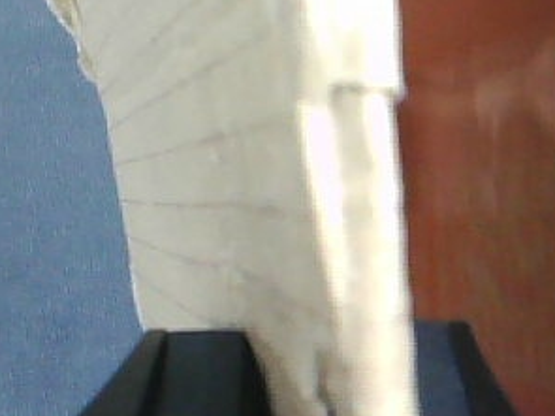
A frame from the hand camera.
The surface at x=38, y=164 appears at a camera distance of 0.532 metres.
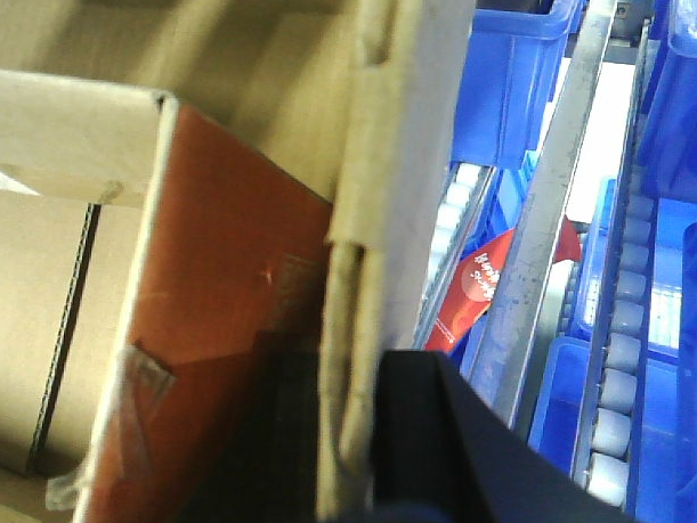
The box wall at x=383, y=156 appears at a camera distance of 0.080 metres.
